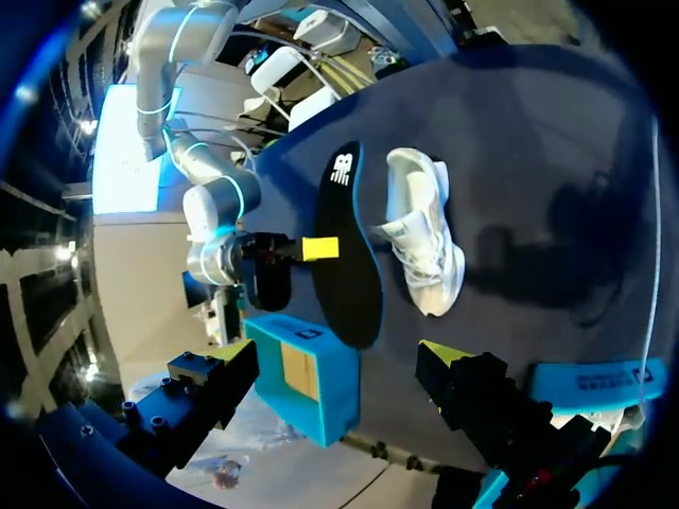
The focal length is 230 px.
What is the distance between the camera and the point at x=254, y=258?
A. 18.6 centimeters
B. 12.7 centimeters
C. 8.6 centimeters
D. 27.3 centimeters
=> D.
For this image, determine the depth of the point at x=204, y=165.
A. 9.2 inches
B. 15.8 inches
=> B.
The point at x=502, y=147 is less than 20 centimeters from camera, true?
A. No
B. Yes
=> A.
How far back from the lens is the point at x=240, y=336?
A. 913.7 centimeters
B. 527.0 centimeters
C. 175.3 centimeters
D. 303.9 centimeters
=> C.
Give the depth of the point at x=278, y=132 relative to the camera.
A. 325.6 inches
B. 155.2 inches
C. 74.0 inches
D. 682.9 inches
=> C.
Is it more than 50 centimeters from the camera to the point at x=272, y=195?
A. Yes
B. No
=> A.
